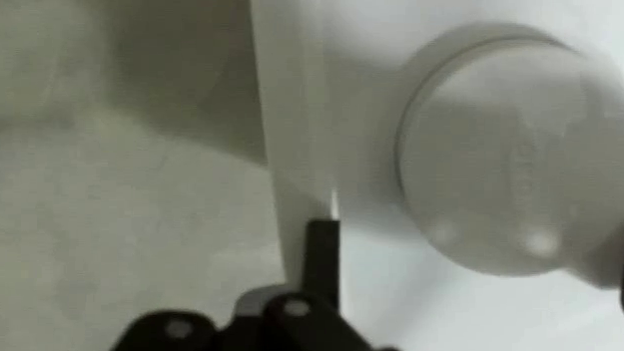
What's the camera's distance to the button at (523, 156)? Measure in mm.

154 millimeters

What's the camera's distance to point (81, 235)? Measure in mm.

347 millimeters

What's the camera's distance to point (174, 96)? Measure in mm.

322 millimeters

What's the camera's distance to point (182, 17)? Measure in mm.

310 millimeters

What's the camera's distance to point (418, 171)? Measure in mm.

157 millimeters

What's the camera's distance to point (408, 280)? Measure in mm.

174 millimeters

